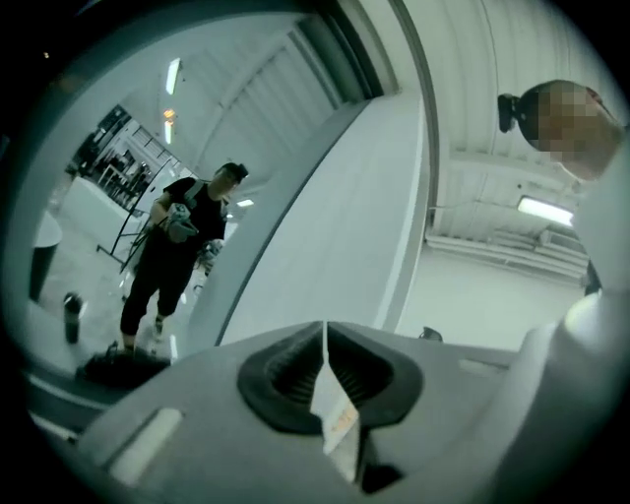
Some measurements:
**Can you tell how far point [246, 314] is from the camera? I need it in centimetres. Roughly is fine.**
33 centimeters

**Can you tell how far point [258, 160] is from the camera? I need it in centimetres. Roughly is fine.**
250 centimeters

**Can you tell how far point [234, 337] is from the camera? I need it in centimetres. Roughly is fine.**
32 centimeters

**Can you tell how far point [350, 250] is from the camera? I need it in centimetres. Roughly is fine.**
28 centimeters

